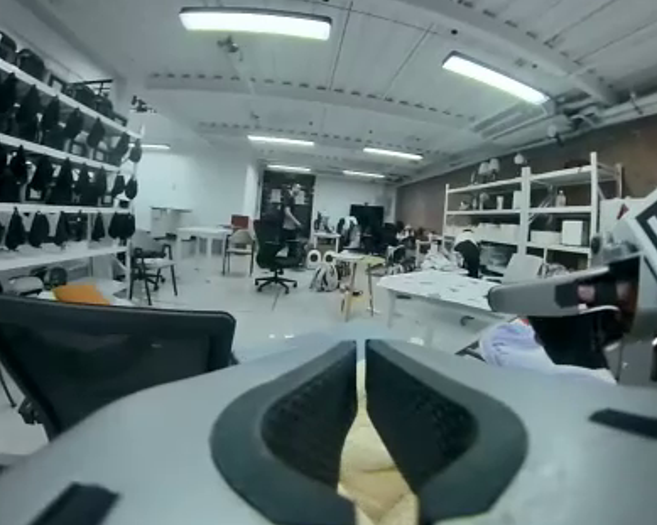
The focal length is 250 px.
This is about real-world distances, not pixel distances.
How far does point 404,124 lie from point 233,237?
11.690ft

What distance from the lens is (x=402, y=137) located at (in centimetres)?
411.5

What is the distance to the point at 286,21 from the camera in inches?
52.44

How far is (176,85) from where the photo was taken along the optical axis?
9.230ft

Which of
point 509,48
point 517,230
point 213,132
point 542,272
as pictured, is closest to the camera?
point 509,48

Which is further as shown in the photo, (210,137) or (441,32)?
(210,137)

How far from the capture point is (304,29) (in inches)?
55.80

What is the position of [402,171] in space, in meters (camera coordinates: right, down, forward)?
(1.455, -1.775, 4.619)

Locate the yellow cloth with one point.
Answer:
[370, 490]

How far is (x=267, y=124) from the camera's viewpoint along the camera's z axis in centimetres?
419.9

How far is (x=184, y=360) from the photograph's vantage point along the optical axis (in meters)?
0.424

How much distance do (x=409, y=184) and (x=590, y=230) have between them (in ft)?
12.623

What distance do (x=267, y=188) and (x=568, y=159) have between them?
5063 millimetres

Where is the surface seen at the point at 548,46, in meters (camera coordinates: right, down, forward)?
(2.014, -1.918, 1.287)

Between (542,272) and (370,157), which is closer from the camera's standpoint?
(542,272)

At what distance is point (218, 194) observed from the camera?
4.509 metres

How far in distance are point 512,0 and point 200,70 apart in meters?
3.601

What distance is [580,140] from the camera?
2160 millimetres
